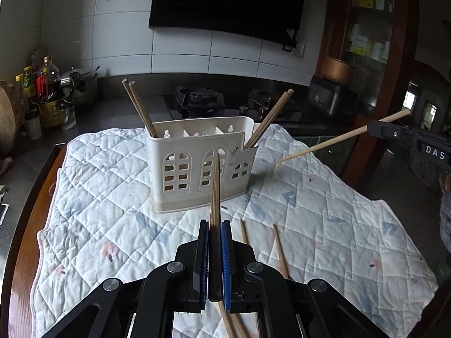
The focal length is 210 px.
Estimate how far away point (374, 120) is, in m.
0.182
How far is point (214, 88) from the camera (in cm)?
118.2
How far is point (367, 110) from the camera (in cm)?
108.1
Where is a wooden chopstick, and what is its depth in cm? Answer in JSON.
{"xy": [281, 104], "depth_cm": 26.9}
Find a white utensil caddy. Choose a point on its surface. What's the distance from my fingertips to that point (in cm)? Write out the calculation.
Where the fingertips would meet: at (215, 228), depth: about 13.1 cm
White utensil caddy: at (180, 158), depth: about 30.9 cm
Forward = object depth - fingertip depth = 30.9 - 13.1 = 17.8 cm
Right of the fingertips: about -5.3 cm
Down from the fingertips: about -5.9 cm
Total distance = sqrt(forward^2 + right^2 + down^2) = sqrt(17.8^2 + (-5.3)^2 + (-5.9)^2) = 19.5 cm
